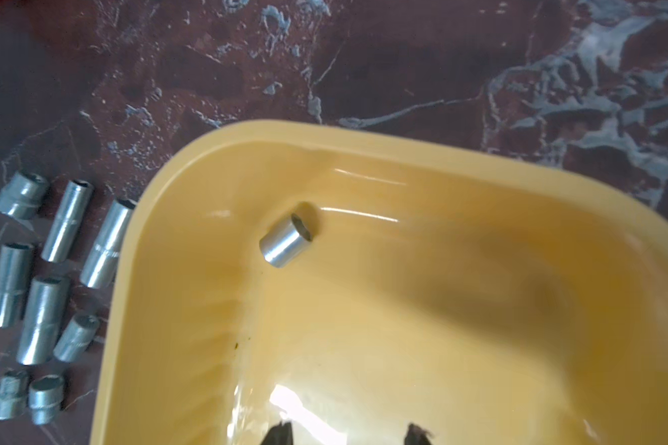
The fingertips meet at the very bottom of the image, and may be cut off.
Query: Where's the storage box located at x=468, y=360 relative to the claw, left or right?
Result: right
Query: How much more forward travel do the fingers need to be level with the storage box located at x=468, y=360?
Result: 4.5cm
